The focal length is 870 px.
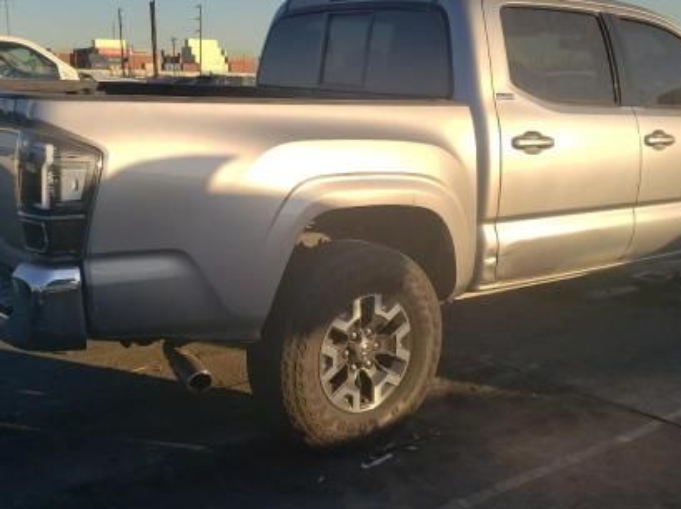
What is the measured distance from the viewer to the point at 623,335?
5390 mm

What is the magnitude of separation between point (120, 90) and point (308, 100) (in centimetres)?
149

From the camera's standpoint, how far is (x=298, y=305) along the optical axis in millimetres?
3345

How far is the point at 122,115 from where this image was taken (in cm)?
284

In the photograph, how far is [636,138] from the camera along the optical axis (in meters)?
4.59

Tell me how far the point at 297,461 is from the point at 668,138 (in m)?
2.74

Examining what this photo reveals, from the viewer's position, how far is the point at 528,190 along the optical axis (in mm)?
4065

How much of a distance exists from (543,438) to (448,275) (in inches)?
32.4

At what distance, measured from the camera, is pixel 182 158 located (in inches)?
116

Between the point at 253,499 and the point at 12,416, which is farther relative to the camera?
the point at 12,416

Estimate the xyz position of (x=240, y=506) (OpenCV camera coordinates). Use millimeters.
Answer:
(-365, 921, 3230)

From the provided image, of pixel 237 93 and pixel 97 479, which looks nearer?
pixel 97 479

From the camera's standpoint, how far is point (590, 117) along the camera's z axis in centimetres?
436

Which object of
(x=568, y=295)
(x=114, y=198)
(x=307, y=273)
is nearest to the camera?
(x=114, y=198)

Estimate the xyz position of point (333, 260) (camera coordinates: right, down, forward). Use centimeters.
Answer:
(-3, 2, 345)

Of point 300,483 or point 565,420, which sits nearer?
point 300,483

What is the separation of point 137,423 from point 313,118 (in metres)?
1.68

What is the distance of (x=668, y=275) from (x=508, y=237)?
340cm

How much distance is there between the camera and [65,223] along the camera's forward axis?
280 cm

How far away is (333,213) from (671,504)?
1.69 metres

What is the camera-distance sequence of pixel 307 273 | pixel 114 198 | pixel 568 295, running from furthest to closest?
pixel 568 295 → pixel 307 273 → pixel 114 198

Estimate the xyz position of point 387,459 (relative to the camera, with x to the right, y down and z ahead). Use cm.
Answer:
(19, 85, 363)

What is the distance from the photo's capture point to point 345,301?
345cm
